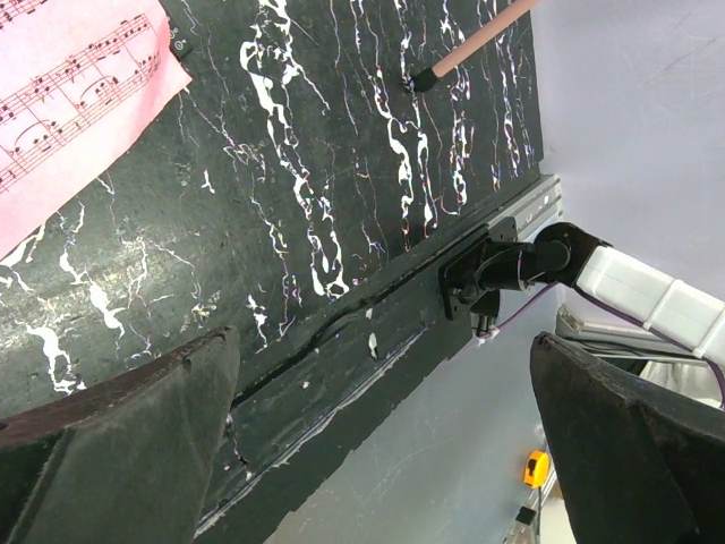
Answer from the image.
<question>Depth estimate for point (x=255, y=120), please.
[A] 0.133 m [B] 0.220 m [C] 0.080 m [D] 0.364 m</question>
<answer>D</answer>
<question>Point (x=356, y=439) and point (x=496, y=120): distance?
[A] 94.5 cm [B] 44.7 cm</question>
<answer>B</answer>
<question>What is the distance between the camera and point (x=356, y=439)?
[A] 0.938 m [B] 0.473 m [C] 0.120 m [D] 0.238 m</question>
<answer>B</answer>
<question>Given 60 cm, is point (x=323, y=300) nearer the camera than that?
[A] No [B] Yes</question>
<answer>B</answer>
